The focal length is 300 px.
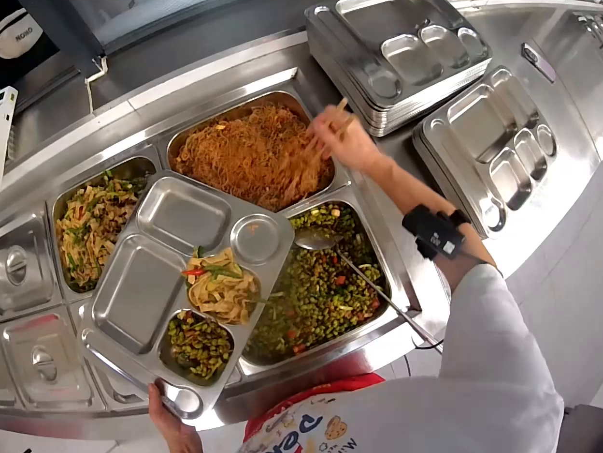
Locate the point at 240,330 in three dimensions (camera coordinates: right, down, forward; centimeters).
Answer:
(-8.5, 15.8, 42.0)

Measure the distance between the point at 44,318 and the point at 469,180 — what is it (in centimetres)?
98.7

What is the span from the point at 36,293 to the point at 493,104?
1.184 m

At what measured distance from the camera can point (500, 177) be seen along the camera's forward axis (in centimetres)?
53.2

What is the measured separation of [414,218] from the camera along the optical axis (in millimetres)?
332

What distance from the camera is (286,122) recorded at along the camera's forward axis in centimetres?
62.8

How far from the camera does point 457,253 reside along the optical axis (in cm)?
31.2

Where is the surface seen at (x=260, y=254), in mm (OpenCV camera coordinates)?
(-62, 43, 452)

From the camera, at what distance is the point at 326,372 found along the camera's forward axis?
513mm

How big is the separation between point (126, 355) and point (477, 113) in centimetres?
82.2

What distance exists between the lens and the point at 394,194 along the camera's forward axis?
0.398m

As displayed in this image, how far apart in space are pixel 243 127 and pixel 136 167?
0.278 meters

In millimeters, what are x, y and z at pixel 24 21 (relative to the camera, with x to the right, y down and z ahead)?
(-772, -566, 400)

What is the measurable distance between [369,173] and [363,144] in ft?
0.140

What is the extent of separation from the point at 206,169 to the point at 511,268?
719 millimetres

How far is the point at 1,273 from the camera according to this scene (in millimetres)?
502

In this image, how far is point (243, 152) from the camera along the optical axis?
56.3 cm

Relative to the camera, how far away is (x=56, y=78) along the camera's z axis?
1.463 ft
